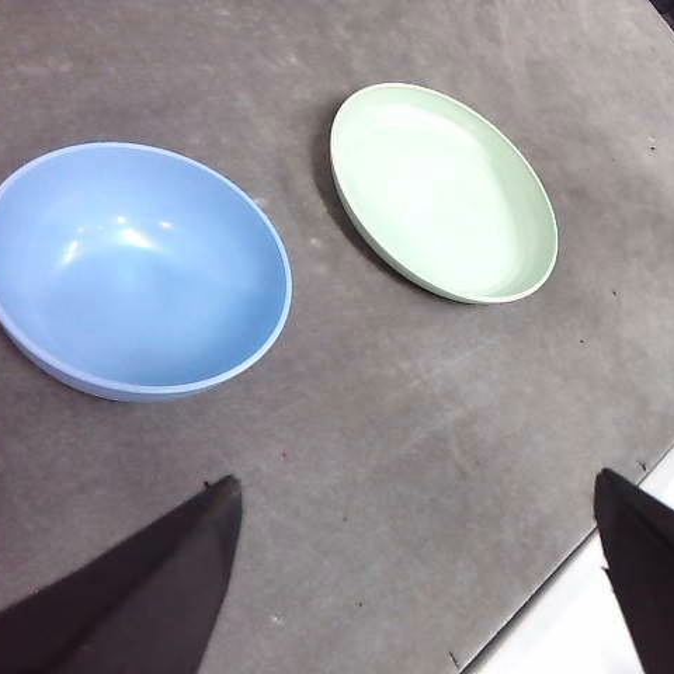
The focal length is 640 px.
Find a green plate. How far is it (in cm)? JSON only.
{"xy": [440, 193], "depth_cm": 50.8}
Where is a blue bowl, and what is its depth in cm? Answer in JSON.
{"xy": [134, 273], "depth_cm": 34.0}
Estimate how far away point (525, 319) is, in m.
0.496
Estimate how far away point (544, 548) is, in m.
0.404
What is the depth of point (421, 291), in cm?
45.3
